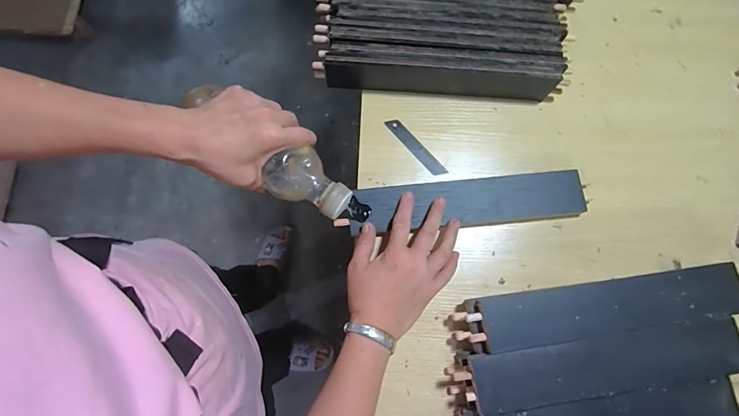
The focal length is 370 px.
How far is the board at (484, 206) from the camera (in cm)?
45.7
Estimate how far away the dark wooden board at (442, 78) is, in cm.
47.4
